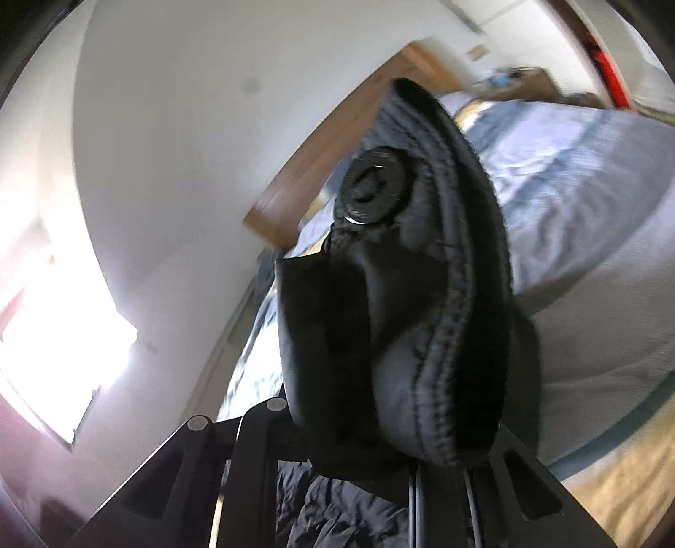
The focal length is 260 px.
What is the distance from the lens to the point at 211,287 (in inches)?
76.69

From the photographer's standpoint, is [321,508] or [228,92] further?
[228,92]

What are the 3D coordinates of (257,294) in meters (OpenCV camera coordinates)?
(-0.720, 0.068, 2.116)

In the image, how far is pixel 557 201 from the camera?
0.298m

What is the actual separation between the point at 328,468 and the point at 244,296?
2.253 metres

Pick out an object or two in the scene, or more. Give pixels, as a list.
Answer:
- black snap [371,189]

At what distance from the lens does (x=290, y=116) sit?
59.11 inches

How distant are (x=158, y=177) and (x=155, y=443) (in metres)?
1.876

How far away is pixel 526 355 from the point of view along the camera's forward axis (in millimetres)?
232

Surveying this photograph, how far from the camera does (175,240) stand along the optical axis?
1855mm

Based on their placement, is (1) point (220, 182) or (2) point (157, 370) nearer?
(2) point (157, 370)

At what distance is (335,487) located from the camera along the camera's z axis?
26.2 cm

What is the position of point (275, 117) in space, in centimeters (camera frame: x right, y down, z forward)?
(-47.2, -119.9, 151.5)

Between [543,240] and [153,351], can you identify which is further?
[153,351]

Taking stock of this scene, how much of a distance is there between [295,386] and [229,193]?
7.208 feet

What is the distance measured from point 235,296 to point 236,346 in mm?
464

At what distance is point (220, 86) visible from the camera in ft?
4.487

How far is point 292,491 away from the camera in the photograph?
0.311m
